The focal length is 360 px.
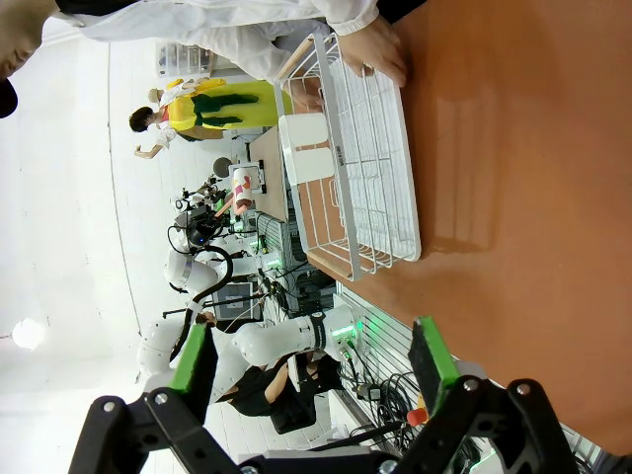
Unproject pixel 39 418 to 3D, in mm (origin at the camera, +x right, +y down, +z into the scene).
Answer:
(-3331, 2097, 2986)

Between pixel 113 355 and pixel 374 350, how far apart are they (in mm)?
4493

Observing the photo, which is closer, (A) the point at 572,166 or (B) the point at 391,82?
(A) the point at 572,166

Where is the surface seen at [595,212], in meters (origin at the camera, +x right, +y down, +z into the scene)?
(0.299, -0.033, 0.299)

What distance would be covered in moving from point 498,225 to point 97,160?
4604mm

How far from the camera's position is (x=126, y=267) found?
4.119 meters

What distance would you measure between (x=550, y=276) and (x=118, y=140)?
463.6 centimetres

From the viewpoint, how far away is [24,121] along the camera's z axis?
3.335 metres

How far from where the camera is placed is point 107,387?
3731 millimetres

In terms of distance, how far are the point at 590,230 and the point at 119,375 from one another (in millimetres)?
4947

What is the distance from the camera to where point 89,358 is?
13.425 ft

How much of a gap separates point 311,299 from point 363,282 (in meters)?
1.573

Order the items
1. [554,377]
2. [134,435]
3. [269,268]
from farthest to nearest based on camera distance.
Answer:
[269,268]
[554,377]
[134,435]

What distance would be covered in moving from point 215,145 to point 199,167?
340mm

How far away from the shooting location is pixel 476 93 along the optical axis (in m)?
0.445

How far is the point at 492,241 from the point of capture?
46.9 cm

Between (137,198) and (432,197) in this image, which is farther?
(137,198)

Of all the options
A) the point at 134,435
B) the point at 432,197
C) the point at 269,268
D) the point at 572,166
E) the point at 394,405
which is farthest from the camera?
the point at 269,268

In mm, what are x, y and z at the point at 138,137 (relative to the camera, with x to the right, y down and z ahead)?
(-2212, -1321, 3937)

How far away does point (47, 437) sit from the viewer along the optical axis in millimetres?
2768

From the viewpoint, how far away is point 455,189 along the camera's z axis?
53.0 centimetres

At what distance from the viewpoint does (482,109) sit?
44.0 centimetres

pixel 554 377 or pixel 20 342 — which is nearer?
pixel 554 377
